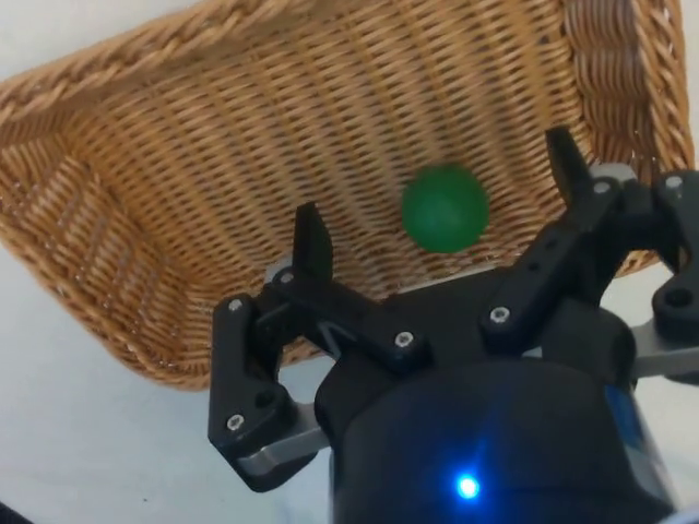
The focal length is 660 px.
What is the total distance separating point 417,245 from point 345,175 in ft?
0.179

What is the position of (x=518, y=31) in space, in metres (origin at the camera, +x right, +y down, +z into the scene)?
(0.074, -0.107, 0.296)

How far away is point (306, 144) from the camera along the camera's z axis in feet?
1.089

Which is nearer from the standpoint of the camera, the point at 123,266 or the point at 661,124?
the point at 661,124

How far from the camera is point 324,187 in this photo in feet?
1.149

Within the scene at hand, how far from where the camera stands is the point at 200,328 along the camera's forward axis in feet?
1.277

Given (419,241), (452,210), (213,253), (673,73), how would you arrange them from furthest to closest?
(213,253) > (419,241) > (452,210) > (673,73)

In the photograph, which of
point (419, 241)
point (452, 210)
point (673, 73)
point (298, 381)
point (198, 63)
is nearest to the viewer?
point (673, 73)

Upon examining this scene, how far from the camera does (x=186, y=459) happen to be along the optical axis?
54.7 centimetres

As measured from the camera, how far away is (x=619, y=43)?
0.269 meters

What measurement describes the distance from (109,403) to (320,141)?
28.3 centimetres

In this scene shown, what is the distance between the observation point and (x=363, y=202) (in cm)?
35.7

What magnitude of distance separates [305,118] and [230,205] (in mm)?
67

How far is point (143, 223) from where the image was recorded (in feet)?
1.197

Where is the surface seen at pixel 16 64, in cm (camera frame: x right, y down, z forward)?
(-15.9, -9.9, 31.8)

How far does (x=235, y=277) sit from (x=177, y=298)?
0.035 m

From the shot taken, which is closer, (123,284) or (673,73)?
(673,73)

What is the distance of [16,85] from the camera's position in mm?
258

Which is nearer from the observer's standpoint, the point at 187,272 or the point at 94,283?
the point at 94,283

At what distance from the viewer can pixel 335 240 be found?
373 mm

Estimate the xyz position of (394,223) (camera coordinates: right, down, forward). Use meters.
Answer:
(0.024, -0.028, 0.367)

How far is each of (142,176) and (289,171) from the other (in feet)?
0.249

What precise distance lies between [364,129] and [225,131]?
2.68 inches
